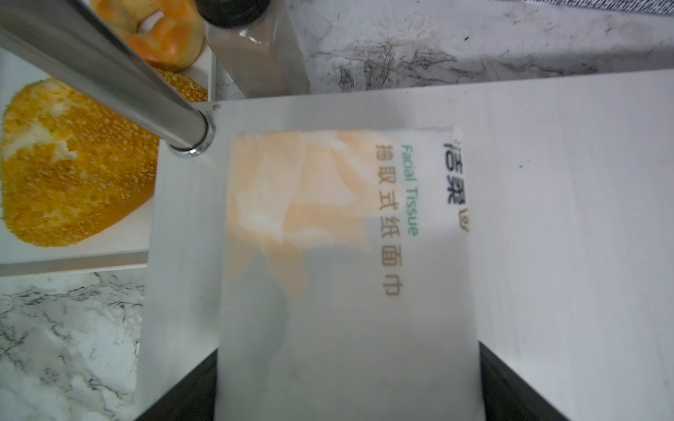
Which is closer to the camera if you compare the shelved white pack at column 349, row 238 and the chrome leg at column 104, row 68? For the shelved white pack at column 349, row 238 versus the chrome leg at column 104, row 68, closer to the camera is the shelved white pack.
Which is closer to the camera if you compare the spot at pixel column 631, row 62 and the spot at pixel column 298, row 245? For the spot at pixel column 631, row 62 versus the spot at pixel column 298, row 245, closer to the camera is the spot at pixel column 298, row 245.
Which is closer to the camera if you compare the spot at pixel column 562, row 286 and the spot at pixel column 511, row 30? For the spot at pixel column 562, row 286 versus the spot at pixel column 511, row 30, closer to the camera is the spot at pixel column 562, row 286.
